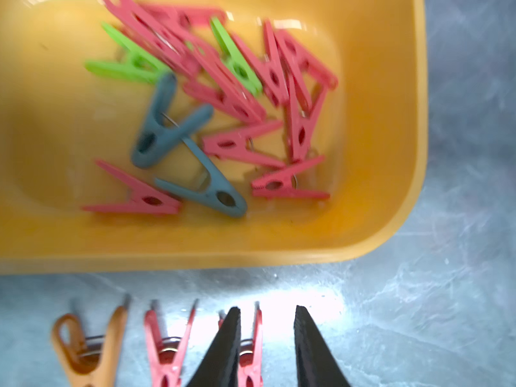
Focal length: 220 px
[request] Would a right-to-left scan of this photo reach the orange clothespin at (91, 366) before the red peg at (273, 186)?
[reply] no
[request] For an observer opposite the camera and looking at it, does the orange clothespin at (91, 366) appear to the left of the red peg at (273, 186)?
[reply] no
[request] Of the left or right border of the picture, which does the red clothespin at (149, 200) sit away from?
[reply] right
